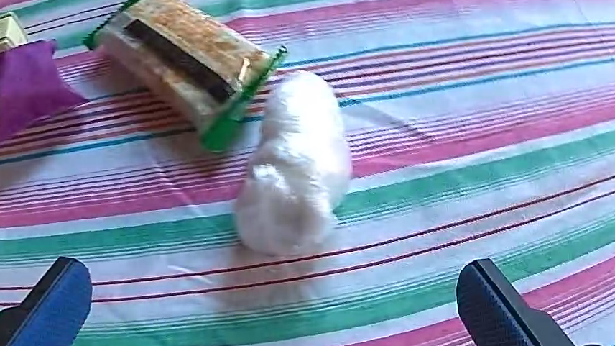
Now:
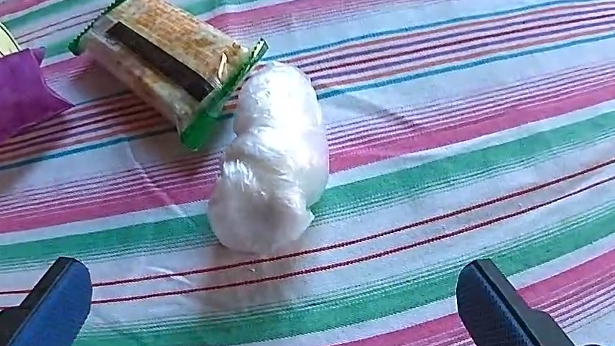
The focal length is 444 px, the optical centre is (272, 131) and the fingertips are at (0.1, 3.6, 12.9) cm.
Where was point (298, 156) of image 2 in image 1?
[325, 163]
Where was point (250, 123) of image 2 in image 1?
[279, 128]
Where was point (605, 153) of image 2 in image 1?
[601, 171]
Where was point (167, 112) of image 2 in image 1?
[187, 112]
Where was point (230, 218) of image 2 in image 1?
[260, 220]
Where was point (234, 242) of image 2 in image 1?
[259, 243]
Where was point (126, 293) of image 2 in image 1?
[144, 291]
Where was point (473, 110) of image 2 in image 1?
[482, 125]
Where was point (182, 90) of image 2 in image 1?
[205, 92]
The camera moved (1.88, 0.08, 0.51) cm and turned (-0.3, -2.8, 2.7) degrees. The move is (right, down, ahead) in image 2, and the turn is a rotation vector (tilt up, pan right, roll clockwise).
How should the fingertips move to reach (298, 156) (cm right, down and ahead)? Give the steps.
Same point in image 1: (325, 163)
Lens distortion: small
With the camera's turn undone = (325, 163) rotated by (0.3, 2.8, -2.7) degrees = (349, 158)
Disparity in x = 349 − 298 = 51 px
Pixels from centre = 349 − 272 = 77 px
Depth = (focal length × move right − pixels from centre × move ahead) ÷ disparity = (444 × 1.88 − 77 × 0.51) ÷ 51 = (834.72 − 39.27) ÷ 51 = 795.45 ÷ 51 = 15.6 cm
Right of the camera = (x − centre x) × depth ÷ focal length = (298 − 272) × 15.6 ÷ 444 = 0.9 cm
Down from the camera = (y − centre y) × depth ÷ focal length = (156 − 131) × 15.6 ÷ 444 = 0.9 cm
From the fingertips = (right, down, depth) − fingertips = (0.9, 0.9, 15.6) − (0.1, 3.6, 12.9) = (0.8, -2.7, 2.7) cm
Between the fingers? no
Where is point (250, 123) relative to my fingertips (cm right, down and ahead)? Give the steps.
Same point in image 1: (279, 128)
Lens distortion: small
With the camera's turn undone = (279, 128) rotated by (0.3, 2.8, -2.7) degrees = (301, 125)
Disparity in x = 301 − 250 = 51 px
Pixels from centre = 301 − 272 = 29 px
Depth = (focal length × move right − pixels from centre × move ahead) ÷ disparity = (444 × 1.88 − 29 × 0.51) ÷ 51 = (834.72 − 14.79) ÷ 51 = 819.93 ÷ 51 = 16.1 cm
Right of the camera = (x − centre x) × depth ÷ focal length = (250 − 272) × 16.1 ÷ 444 = -0.8 cm
Down from the camera = (y − centre y) × depth ÷ focal length = (123 − 131) × 16.1 ÷ 444 = -0.3 cm
From the fingertips = (right, down, depth) − fingertips = (-0.8, -0.3, 16.1) − (0.1, 3.6, 12.9) = (-0.9, -3.9, 3.2) cm
Between the fingers? no
